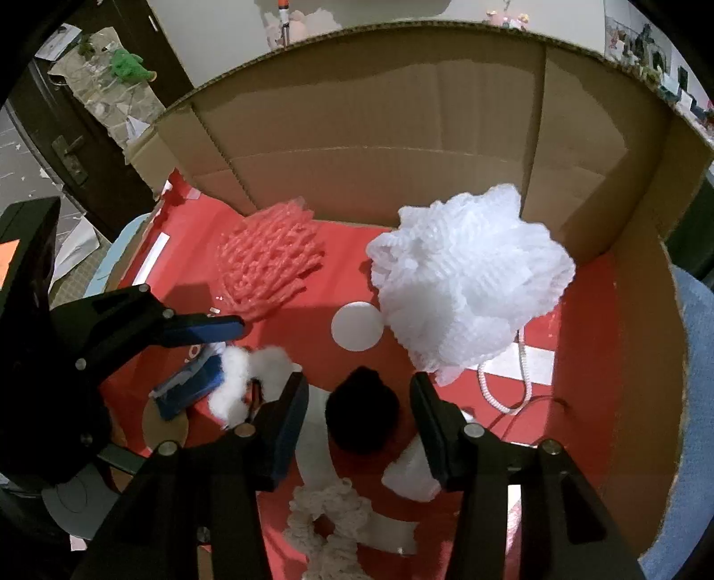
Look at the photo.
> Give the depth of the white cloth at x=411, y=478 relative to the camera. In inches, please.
4.0 in
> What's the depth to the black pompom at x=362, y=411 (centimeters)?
11.4 cm
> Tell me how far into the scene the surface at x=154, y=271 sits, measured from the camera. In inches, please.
7.7 in
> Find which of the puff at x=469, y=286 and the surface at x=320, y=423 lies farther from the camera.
The surface at x=320, y=423
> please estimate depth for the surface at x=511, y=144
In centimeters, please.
9.7 cm
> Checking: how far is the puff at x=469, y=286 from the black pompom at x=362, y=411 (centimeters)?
6.9 cm
